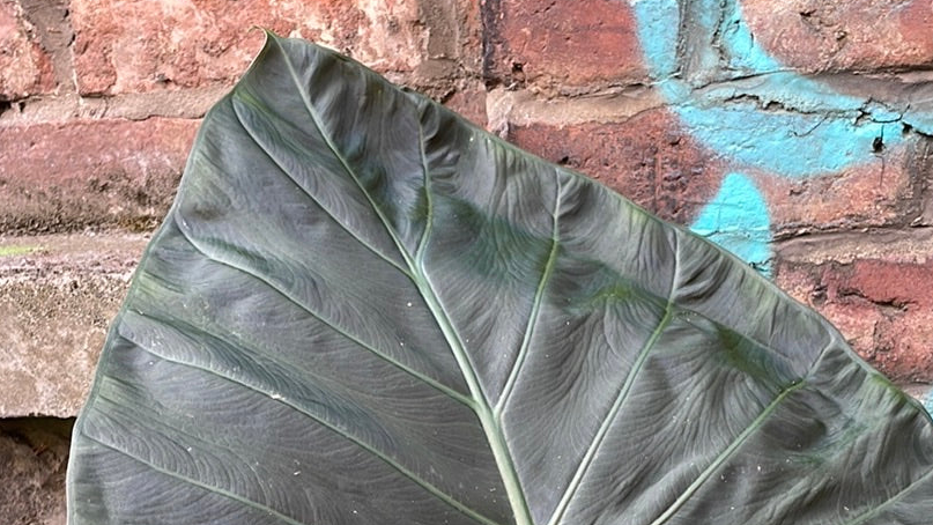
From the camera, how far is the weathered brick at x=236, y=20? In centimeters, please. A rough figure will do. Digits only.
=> 121
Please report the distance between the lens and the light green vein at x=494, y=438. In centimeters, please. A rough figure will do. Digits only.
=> 83
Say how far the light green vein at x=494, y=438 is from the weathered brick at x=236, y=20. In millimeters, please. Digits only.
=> 501
